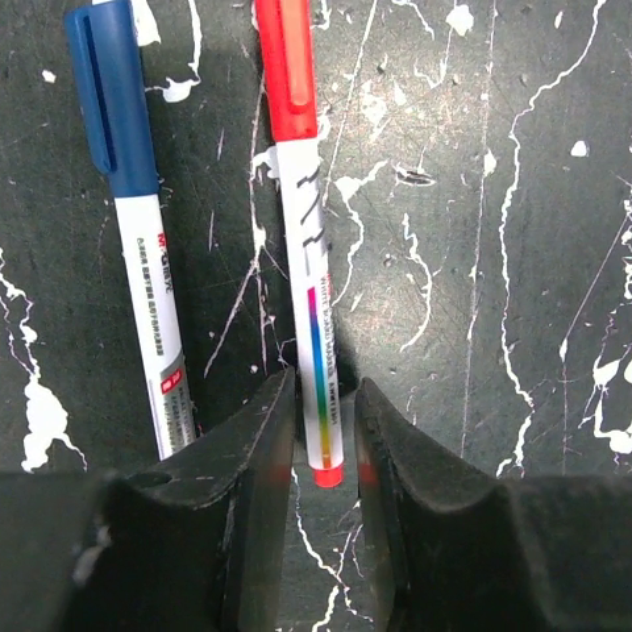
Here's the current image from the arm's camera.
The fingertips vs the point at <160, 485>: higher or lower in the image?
higher
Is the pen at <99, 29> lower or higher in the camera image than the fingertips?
higher
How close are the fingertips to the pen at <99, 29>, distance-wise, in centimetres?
10.1 cm
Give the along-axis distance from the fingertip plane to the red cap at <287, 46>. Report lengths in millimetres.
38 mm
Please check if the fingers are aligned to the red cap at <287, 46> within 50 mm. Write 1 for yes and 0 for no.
0
